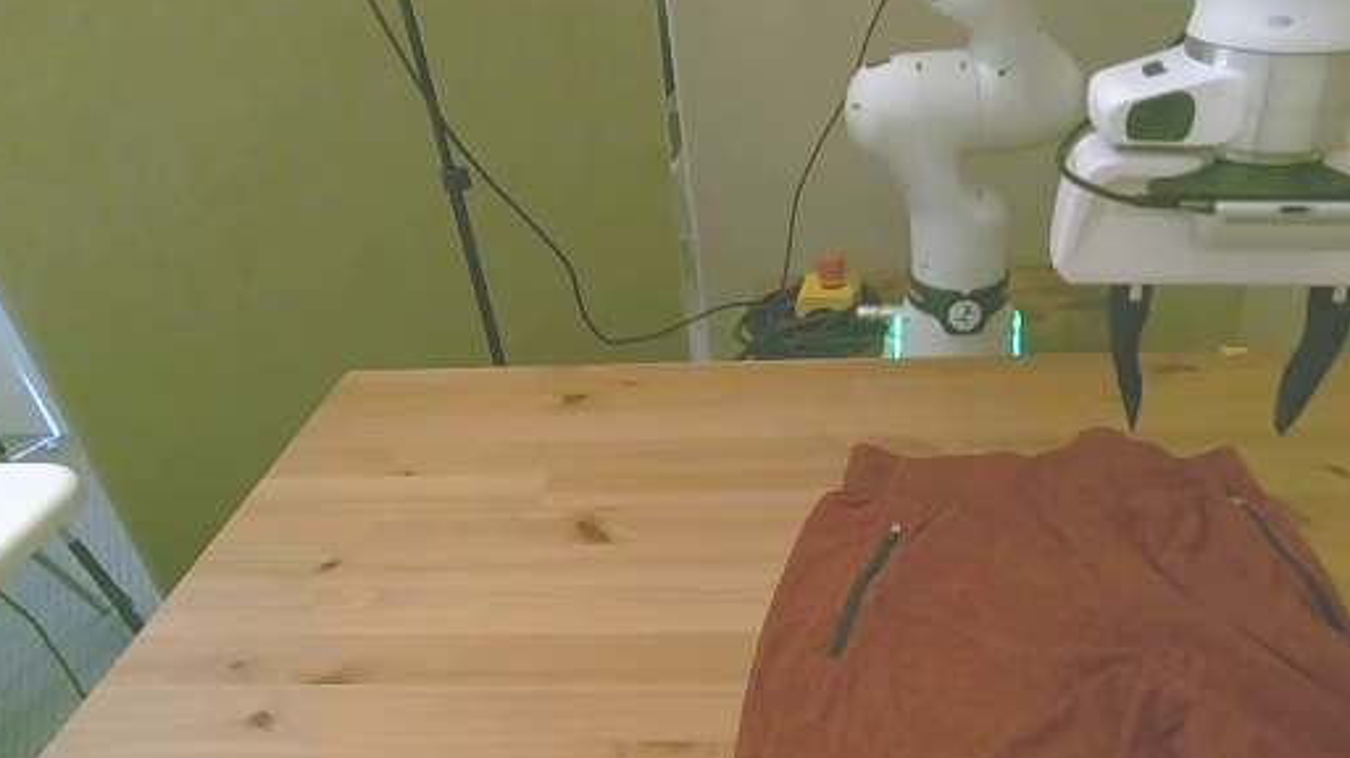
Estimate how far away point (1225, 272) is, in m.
0.554
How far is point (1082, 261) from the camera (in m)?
0.559
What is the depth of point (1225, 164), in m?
0.519
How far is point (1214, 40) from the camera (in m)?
0.493
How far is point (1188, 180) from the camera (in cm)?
53.3
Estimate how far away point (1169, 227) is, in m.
0.544
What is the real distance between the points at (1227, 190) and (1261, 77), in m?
0.067
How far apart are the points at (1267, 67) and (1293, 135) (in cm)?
3.5
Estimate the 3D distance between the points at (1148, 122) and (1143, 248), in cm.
7.2
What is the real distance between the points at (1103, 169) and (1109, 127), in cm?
2.4
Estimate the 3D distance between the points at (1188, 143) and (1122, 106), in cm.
4.0
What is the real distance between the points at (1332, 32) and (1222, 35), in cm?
4.6
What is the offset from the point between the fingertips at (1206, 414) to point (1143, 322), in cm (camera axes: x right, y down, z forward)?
-5.0, -5.0, -3.7
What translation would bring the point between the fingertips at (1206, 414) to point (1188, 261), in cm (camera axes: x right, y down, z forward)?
-3.5, -7.9, -6.6
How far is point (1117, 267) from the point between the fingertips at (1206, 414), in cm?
12.1
